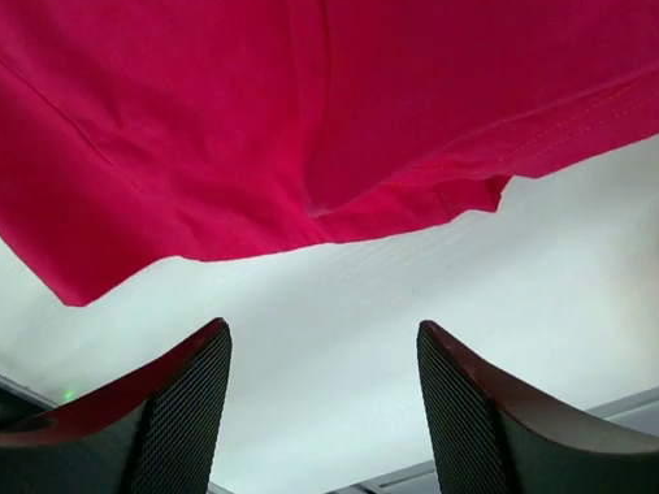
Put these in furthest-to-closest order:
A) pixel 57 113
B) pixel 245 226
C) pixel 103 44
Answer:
pixel 245 226
pixel 57 113
pixel 103 44

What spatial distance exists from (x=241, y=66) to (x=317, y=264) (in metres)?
0.106

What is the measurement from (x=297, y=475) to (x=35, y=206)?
11.91 inches

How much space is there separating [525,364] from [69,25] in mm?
287

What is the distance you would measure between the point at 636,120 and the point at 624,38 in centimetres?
3.7

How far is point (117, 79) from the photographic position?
0.193 meters

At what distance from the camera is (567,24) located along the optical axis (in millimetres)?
166

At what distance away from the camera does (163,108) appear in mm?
200

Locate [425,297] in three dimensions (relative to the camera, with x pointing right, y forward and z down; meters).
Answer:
(0.052, 0.272, 0.027)

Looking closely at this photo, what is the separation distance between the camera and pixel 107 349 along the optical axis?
317 mm

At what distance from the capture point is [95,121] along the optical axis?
207 millimetres

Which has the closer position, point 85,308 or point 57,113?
point 57,113

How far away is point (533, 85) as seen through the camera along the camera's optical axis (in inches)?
7.05

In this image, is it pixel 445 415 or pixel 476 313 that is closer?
pixel 445 415

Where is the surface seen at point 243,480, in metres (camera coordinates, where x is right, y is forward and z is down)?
(-0.074, 0.429, 0.201)

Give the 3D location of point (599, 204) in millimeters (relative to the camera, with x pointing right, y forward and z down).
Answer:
(122, 229, -19)

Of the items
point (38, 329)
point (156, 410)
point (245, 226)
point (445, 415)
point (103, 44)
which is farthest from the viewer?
point (38, 329)

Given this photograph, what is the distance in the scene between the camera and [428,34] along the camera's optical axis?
17.9cm

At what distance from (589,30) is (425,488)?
1.417ft

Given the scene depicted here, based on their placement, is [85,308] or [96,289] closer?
[96,289]

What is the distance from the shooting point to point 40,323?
303 mm

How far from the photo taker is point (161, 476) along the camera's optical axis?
0.296ft

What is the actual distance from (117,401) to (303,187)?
147mm
